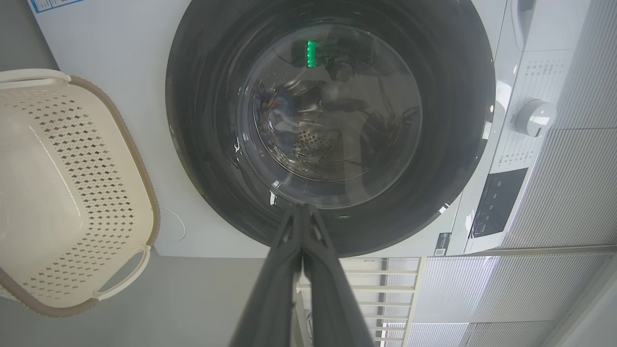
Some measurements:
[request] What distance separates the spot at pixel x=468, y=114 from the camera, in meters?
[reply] The camera is 0.315 meters from the spot at pixel x=468, y=114.
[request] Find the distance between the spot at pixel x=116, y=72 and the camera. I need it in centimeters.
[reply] That's 37.3 centimeters.
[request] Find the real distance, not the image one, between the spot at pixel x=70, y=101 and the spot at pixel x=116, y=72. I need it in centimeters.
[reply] Roughly 8.2 centimeters in a straight line.
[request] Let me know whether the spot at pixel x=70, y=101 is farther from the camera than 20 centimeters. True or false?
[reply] true
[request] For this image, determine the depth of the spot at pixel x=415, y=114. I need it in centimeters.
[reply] The depth is 36.4 centimeters.
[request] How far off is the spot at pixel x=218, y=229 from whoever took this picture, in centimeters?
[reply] It's roughly 51.1 centimeters from the lens.
